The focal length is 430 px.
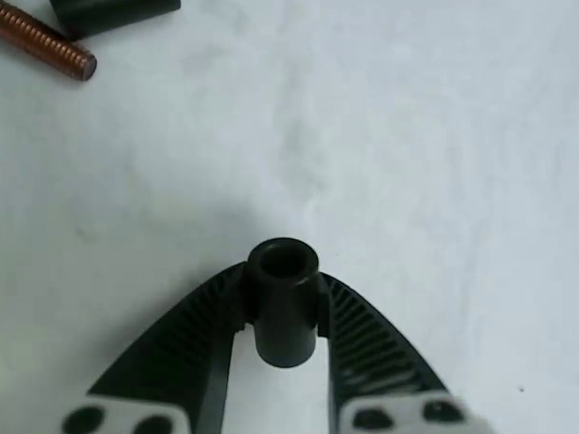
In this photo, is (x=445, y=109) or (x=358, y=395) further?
(x=445, y=109)

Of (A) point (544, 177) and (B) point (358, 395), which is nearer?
(B) point (358, 395)

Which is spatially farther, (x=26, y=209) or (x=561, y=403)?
(x=561, y=403)

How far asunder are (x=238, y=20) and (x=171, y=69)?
0.028 m

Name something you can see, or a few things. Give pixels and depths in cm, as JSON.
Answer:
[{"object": "held sleeve", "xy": [282, 263], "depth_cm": 12.0}]

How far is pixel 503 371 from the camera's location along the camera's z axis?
0.147 metres

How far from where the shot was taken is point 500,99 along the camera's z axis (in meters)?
0.155

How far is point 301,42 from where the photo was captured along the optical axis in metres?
0.144

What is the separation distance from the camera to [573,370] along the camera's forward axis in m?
0.152

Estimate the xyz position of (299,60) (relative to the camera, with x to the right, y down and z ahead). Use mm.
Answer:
(3, -53, 144)

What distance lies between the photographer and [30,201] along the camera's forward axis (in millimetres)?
126

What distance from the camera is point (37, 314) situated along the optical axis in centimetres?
12.4

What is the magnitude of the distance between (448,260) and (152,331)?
10.0 cm

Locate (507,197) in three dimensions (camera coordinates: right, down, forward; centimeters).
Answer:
(7.9, -0.7, 15.3)

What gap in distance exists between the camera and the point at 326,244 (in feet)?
0.460

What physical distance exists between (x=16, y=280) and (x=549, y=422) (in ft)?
0.592

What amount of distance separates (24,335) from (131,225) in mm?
42

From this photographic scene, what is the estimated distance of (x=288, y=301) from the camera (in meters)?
0.109
